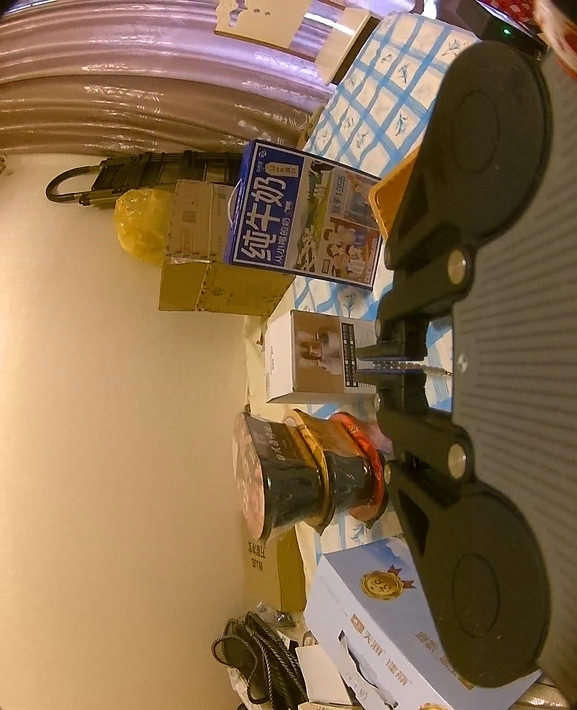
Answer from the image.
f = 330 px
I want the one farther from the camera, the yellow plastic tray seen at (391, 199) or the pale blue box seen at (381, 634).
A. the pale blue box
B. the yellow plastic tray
B
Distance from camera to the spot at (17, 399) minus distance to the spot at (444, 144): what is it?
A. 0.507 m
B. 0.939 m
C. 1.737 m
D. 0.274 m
B
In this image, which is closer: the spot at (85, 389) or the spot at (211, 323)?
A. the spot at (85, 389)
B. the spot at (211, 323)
A
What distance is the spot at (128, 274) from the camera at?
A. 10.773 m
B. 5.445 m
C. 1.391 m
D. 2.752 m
C
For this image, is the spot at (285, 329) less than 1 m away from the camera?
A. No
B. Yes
B
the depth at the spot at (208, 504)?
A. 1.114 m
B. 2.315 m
A
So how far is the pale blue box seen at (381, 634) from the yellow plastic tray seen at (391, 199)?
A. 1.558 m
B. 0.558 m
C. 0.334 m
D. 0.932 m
B
